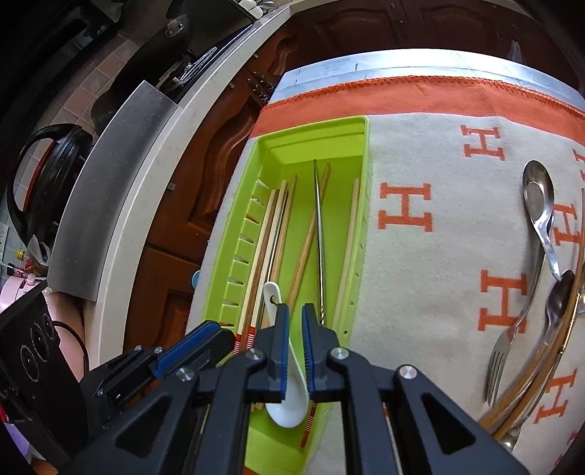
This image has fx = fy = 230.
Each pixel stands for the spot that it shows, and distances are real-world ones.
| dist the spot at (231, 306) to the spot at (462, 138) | 27.8 centimeters |
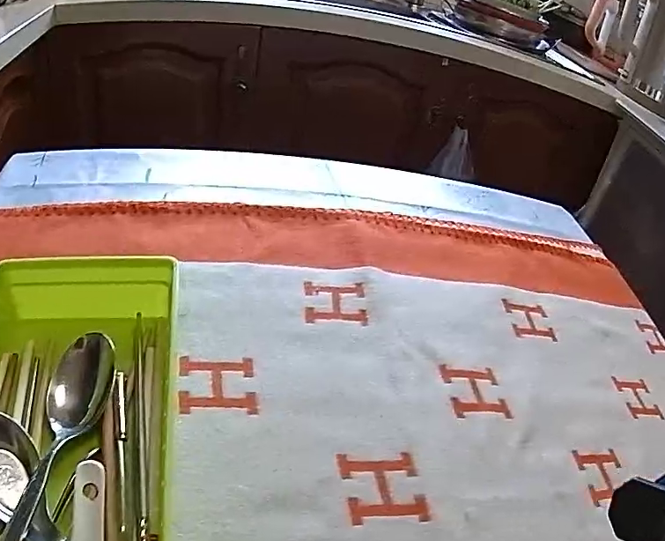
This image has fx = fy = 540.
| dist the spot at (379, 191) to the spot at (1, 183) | 38.1 centimeters |
